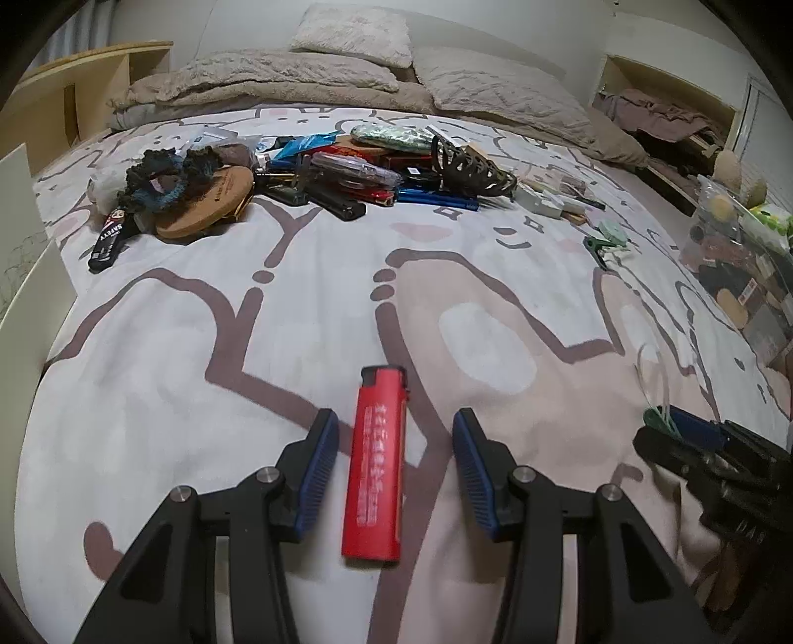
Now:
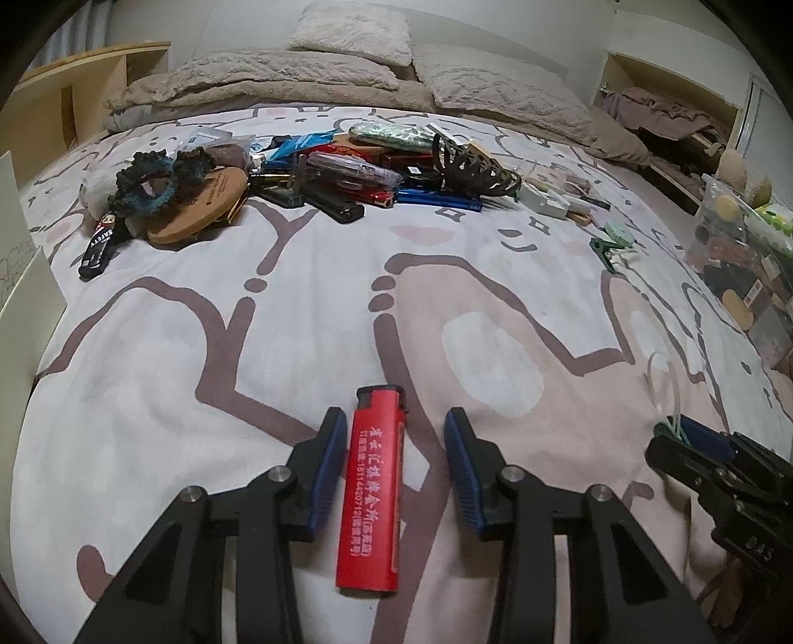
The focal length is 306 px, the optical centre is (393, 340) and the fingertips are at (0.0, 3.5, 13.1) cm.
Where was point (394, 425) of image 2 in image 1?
[398, 402]
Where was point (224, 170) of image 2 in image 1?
[231, 169]
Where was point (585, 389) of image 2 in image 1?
[575, 375]
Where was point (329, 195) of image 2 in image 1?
[332, 194]
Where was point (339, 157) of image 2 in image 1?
[341, 158]
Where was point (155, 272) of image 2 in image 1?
[166, 264]
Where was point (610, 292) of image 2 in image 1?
[602, 287]
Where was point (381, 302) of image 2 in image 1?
[383, 293]
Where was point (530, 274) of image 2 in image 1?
[524, 270]
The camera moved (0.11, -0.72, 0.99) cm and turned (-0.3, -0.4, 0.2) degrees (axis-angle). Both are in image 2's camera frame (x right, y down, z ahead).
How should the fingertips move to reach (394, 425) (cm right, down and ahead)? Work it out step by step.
Match in image 1: (398, 402)
Lens distortion: small
Corrected for the turn = (398, 402) rotated by (0.3, 0.4, -0.2) degrees = (400, 400)
Parallax in y = 400 - 425 = -25 px
Pixels from centre = 400 - 340 = 60 px
Depth = (focal length · move down - pixels from centre · move ahead) / parallax = (306 · (-0.72) - 60 · 0.99) / (-25) = (-220.32 - 59.4) / (-25) = -279.72 / (-25) = 11.2 cm
Right of the camera = (x - centre x) · depth / focal length = (394 - 393) · 11.2 / 306 = 0.0 cm
Down from the camera = (y - centre y) · depth / focal length = (425 - 340) · 11.2 / 306 = 3.1 cm
From the fingertips = (right, down, depth) - fingertips = (0.0, 3.1, 11.2) - (0.0, 3.5, 13.1) = (0.0, -0.4, -1.9) cm
Between the fingers? yes
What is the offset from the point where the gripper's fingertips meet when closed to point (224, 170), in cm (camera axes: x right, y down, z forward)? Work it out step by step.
Match in image 1: (231, 169)
Lens distortion: too large to triangulate
Depth by eye ≈ 20.9 cm
Right of the camera ≈ -15.0 cm
Down from the camera ≈ -15.0 cm
From the fingertips = (right, down, depth) - fingertips = (-15.0, -15.0, 20.9) - (0.0, 3.5, 13.1) = (-15.0, -18.5, 7.8) cm
Between the fingers? no
